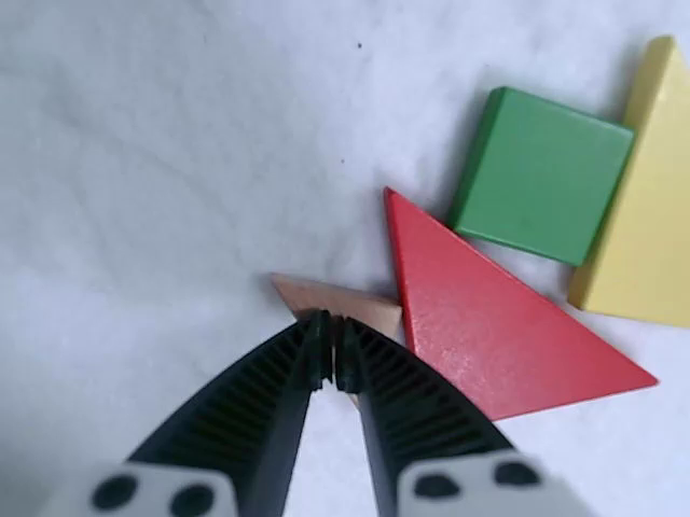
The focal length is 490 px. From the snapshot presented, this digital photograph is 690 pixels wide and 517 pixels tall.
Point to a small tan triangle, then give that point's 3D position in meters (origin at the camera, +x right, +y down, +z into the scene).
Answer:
[345, 303], at (0.002, 0.013, 0.123)

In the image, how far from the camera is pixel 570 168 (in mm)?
114

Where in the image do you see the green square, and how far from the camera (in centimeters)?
(539, 173), 11.4 centimeters

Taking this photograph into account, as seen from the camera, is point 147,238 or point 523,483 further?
point 147,238

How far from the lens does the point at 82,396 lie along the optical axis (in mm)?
130

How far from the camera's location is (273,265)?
0.412ft

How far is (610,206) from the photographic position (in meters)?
0.118

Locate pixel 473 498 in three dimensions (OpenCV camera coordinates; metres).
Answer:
(0.019, 0.035, 0.070)

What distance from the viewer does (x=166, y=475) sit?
0.074 metres

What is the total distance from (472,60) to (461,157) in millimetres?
23

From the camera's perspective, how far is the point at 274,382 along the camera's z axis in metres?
0.099

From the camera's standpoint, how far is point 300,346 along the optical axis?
0.370ft

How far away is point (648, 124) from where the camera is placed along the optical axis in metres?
0.113

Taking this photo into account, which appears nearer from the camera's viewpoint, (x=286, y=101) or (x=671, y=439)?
(x=286, y=101)

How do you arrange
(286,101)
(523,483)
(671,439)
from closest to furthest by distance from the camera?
(523,483)
(286,101)
(671,439)

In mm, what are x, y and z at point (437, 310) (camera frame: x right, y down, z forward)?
(25, 15, 124)

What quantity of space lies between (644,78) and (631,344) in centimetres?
7.4

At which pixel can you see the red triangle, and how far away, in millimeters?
(485,312), 125 millimeters

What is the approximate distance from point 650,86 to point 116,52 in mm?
122
